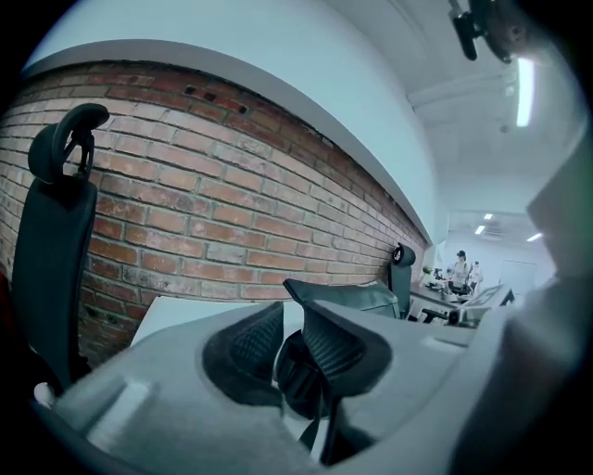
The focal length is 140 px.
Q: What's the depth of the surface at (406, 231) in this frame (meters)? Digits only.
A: 1.180
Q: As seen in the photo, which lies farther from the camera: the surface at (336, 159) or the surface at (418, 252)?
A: surface at (418, 252)
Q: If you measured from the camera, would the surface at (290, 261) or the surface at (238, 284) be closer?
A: surface at (238, 284)
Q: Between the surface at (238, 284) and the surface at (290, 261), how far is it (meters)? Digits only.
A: 0.198
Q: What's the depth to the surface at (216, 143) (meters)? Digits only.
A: 0.333
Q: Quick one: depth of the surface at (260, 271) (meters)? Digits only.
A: 0.453
